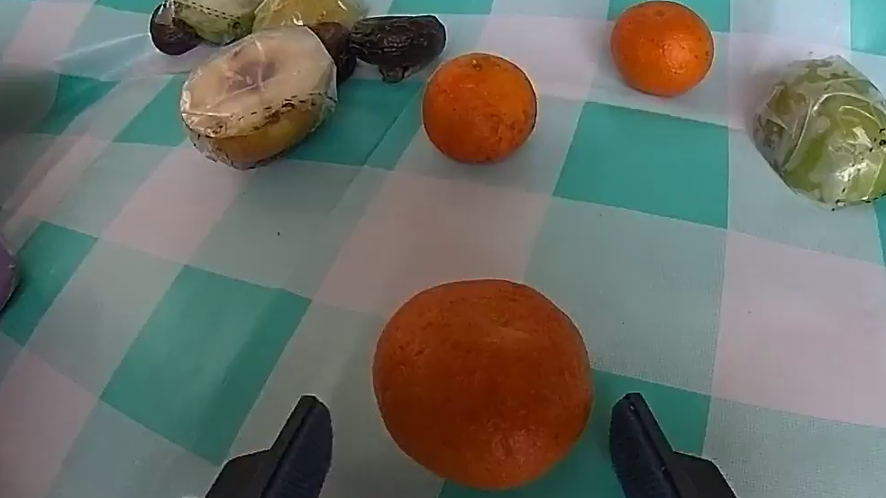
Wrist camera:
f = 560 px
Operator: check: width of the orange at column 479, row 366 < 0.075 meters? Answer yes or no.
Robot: Yes.
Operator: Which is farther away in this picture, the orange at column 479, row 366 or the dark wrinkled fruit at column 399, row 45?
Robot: The dark wrinkled fruit.
